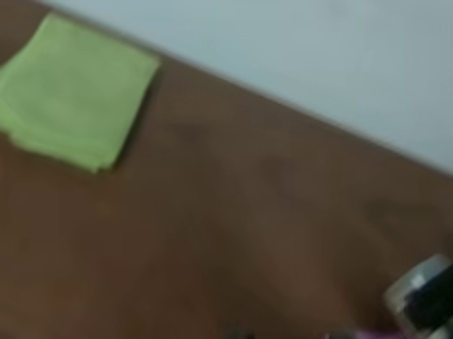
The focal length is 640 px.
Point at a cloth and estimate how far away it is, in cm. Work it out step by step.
Pixel: (57, 98)
Edges: (5, 66), (131, 121)
Size in the image = √((131 − 5)² + (121 − 66)²) = 137 px
True size ≈ 12.0 cm
Depth = focal length × true size / size in the image = 640 × 12.0 / 137 = 56.1 cm
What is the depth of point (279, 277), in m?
0.549
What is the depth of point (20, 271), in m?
0.468
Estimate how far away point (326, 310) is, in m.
0.542
